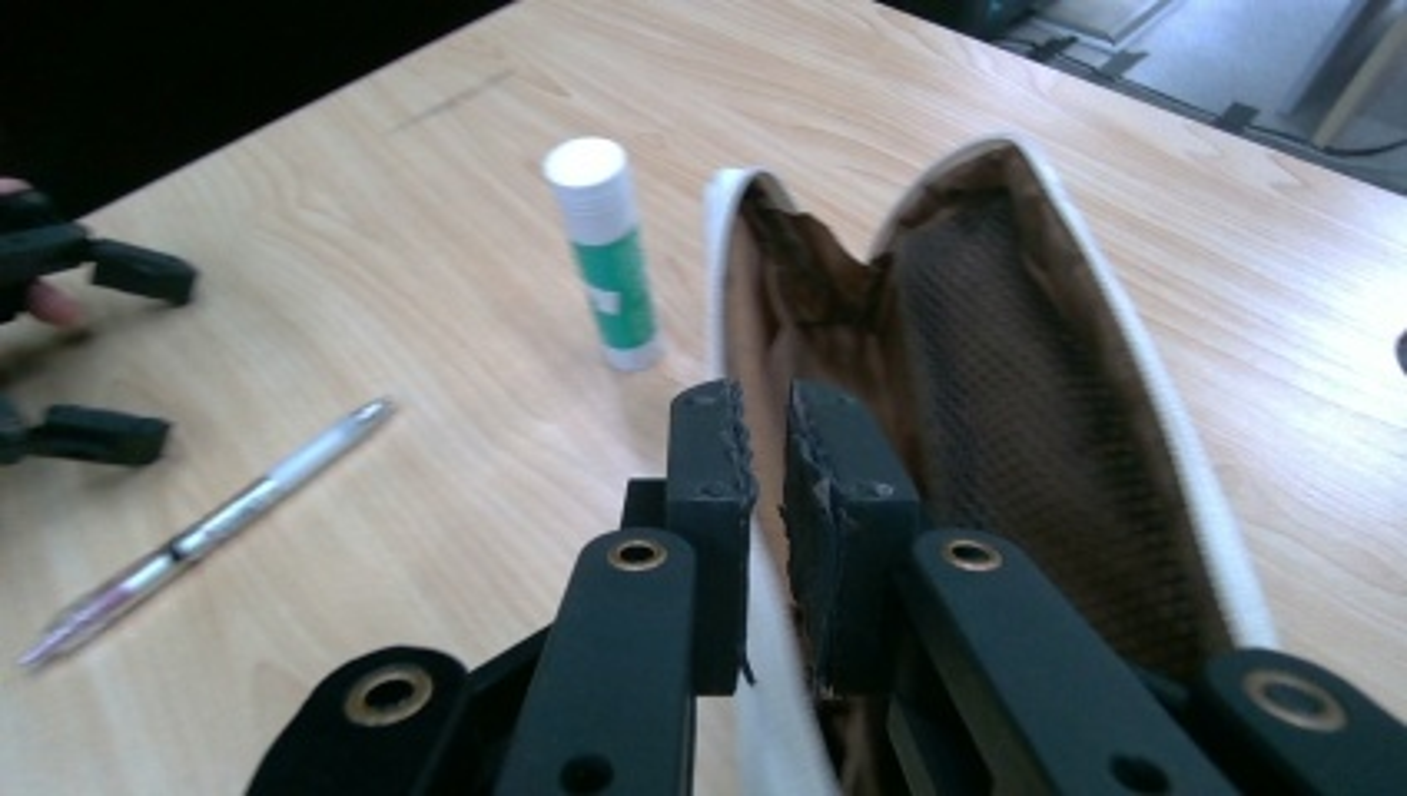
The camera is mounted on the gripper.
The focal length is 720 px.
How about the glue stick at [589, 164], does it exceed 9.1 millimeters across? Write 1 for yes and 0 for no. 1
